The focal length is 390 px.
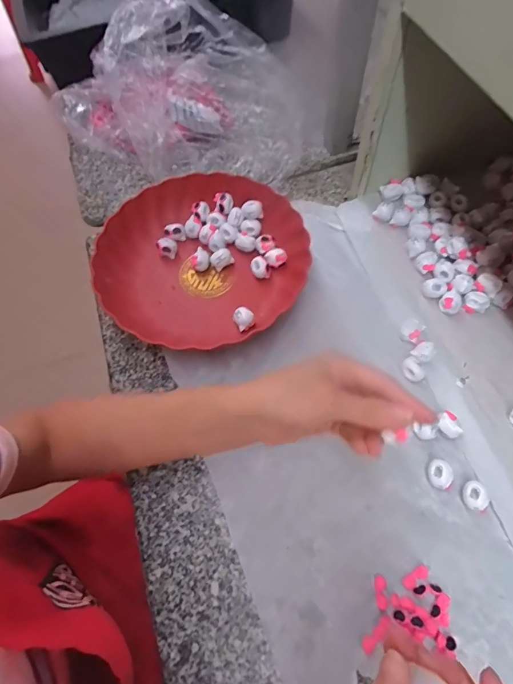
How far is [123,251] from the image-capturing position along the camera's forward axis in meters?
0.486

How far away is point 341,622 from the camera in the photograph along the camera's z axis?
0.326m

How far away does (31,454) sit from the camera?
12.96 inches

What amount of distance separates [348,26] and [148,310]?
1.284ft

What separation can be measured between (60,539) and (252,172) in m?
0.508

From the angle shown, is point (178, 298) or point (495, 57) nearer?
point (495, 57)

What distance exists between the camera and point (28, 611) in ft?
0.748

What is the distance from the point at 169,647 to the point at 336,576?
5.91 inches

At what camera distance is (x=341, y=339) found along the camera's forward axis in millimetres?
453

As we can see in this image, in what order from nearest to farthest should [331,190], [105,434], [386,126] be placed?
[105,434] < [386,126] < [331,190]

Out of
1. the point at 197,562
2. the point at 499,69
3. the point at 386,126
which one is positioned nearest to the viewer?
the point at 499,69

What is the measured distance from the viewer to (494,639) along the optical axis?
0.317 metres

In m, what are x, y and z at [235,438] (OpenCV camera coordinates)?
(-0.016, 0.073, 0.297)

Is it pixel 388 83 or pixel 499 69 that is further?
pixel 388 83

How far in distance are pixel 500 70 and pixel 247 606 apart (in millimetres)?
442

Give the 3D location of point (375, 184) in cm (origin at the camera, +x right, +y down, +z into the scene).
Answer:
(14.9, -19.8, 49.3)

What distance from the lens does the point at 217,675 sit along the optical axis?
31.5cm

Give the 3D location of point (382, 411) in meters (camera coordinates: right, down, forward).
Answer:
(0.084, 0.047, 0.261)

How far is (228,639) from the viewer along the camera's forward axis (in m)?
0.326

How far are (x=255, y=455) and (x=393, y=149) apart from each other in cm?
38.1

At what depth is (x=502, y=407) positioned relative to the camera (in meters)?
0.386

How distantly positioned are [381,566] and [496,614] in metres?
0.096

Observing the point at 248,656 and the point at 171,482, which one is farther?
the point at 171,482
